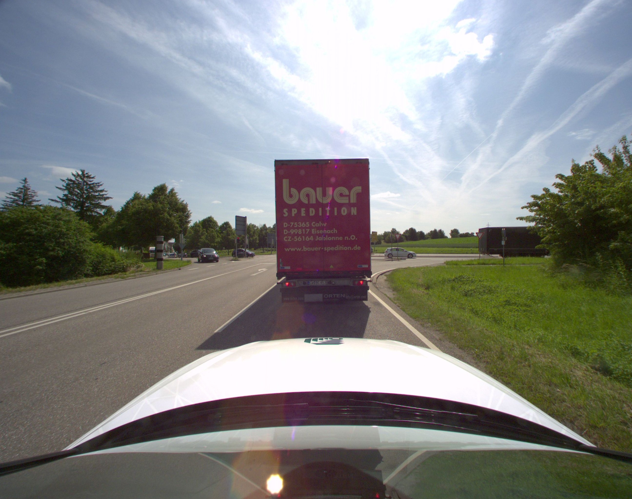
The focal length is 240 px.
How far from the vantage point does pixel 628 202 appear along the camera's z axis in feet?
21.0

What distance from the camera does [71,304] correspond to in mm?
6816

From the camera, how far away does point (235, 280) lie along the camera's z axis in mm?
11652

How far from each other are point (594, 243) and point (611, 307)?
6100 millimetres

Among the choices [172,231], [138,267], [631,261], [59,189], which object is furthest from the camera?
[59,189]

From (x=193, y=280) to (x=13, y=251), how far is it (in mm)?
9501

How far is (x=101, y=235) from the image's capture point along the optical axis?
36.2 meters

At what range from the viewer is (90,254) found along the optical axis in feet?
52.6

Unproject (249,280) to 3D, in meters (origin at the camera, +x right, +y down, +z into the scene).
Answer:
(-3.48, 1.55, 11.62)

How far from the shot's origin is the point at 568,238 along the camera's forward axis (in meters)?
10.4

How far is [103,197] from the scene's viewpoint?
50.3 meters

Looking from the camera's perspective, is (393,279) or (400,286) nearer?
(400,286)

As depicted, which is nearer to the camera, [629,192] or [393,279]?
[629,192]

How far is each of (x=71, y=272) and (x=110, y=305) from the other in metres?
12.7

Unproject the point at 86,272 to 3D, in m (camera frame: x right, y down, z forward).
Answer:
(-14.86, 1.52, 15.01)

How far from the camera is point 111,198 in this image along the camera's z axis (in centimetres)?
5104

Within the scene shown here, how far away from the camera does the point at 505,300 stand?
7280mm

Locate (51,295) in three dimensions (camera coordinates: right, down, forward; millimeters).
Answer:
(-9223, 1619, 8109)

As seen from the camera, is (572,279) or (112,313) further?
(572,279)

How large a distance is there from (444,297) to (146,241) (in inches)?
1446

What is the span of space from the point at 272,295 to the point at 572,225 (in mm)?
12407

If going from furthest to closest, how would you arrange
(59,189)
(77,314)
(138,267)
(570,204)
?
(59,189) > (138,267) > (570,204) > (77,314)

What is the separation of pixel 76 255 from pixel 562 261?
1009 inches
